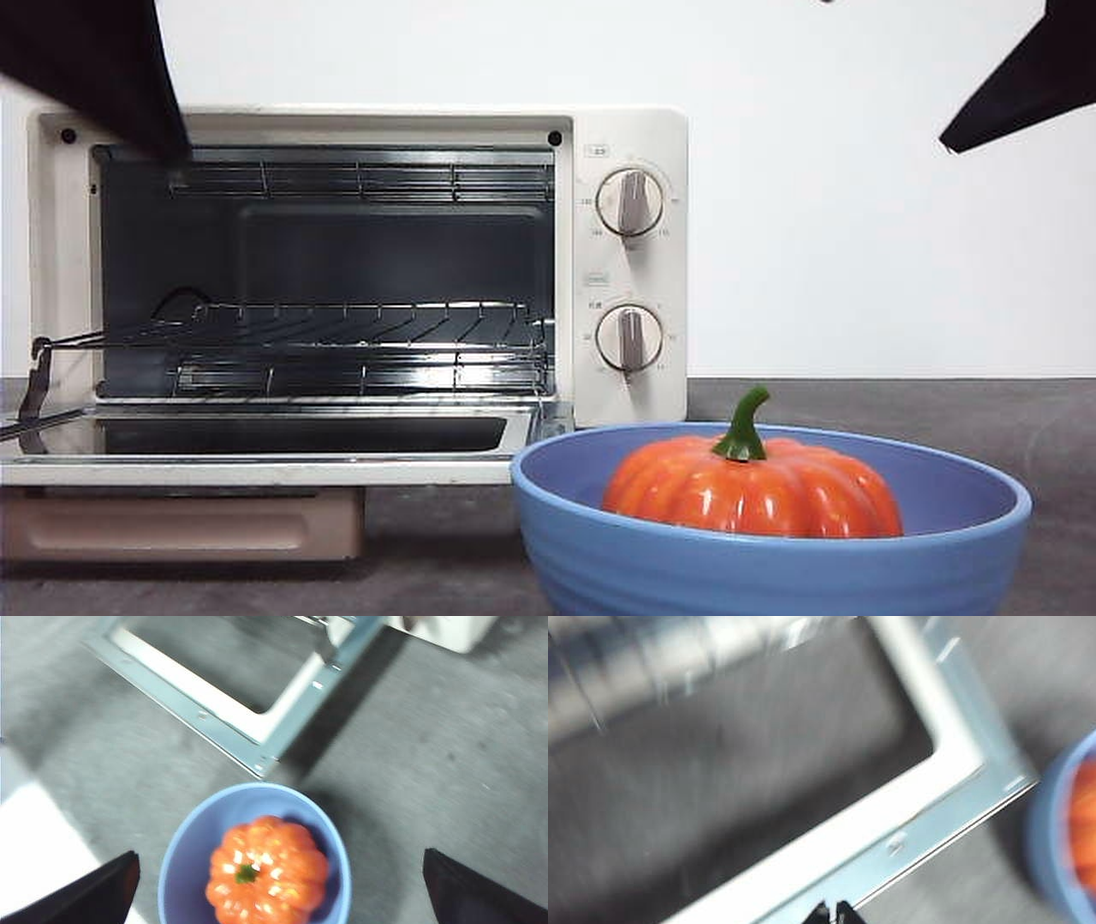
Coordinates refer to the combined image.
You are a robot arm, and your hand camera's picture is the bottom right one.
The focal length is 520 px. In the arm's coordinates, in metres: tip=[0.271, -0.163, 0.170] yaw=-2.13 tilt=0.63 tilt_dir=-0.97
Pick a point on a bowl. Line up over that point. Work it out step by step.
Bowl: pixel (1054, 860)
Where the gripper would land: (767, 912)
Gap right in the image ≈ 0.148 m
Gap up in the image ≈ 0.025 m
Image right, in the arm's axes = (cos(yaw), sin(yaw)) = (cos(-2.13), sin(-2.13)) = (-0.531, -0.848)
Image up, in the arm's axes = (-sin(yaw), cos(yaw)) = (0.848, -0.531)
Move = gap right * image right + gap up * image up = 0.148 * (-0.531, -0.848) + 0.025 * (0.848, -0.531) = (-0.057, -0.139) m
Goal = tip + move = (0.271, -0.163) + (-0.057, -0.139) = (0.214, -0.302) m
Length of the move = sqrt((-0.057)^2 + (-0.139)^2) = 0.150 m
Already lined up (within 0.02 m)? 0.150 >= 0.02, so no
